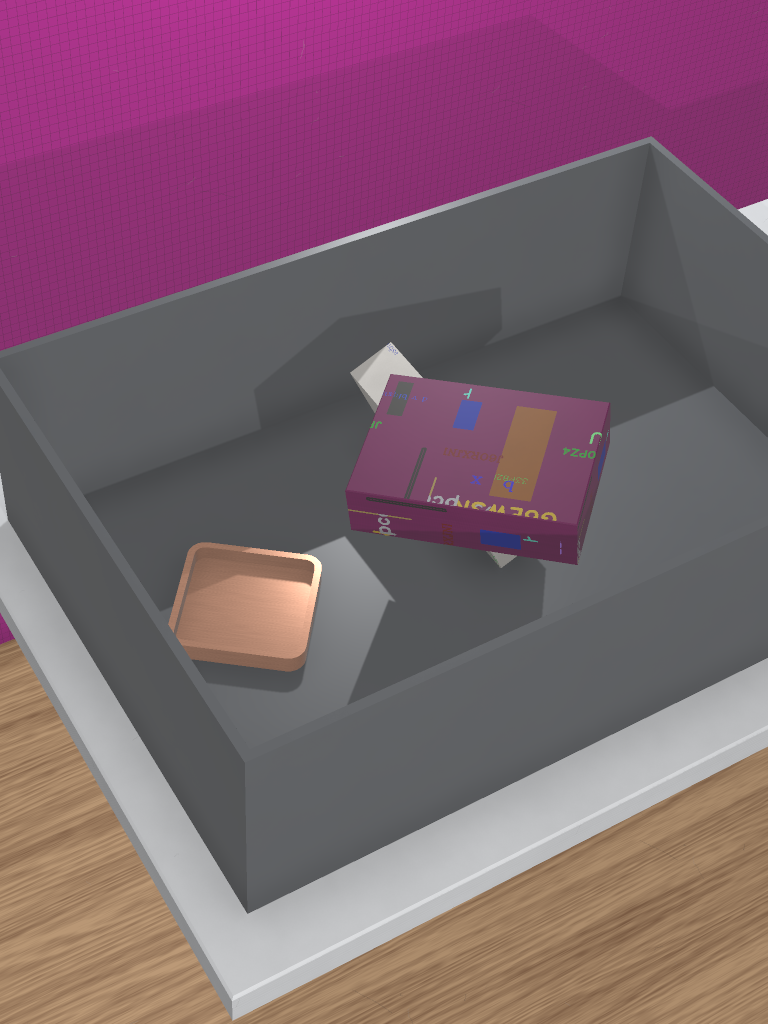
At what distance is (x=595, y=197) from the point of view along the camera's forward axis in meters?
1.460

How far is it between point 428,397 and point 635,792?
320 millimetres

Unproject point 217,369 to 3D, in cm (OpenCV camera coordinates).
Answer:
(-13.1, -11.2, 135.3)

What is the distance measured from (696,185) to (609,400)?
194 mm

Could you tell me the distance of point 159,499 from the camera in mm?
1369

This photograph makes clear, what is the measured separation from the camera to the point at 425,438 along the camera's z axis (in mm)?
1233

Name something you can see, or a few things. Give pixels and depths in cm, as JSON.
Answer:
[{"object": "tray", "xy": [246, 606], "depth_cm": 129.3}]

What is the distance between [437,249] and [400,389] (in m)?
0.180

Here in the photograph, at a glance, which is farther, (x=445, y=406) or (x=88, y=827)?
(x=88, y=827)

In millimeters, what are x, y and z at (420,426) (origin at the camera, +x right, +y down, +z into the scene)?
(26, -62, 1242)

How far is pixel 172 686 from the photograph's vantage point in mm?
1082

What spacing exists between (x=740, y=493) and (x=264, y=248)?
657mm

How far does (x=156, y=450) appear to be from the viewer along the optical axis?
4.518 feet

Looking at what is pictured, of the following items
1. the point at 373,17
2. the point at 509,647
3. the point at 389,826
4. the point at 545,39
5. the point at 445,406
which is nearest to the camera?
the point at 509,647

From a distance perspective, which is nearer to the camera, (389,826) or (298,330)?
(389,826)

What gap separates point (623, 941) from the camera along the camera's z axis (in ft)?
5.917

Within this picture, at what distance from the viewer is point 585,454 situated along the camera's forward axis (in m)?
1.209

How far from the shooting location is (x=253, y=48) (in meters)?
1.653
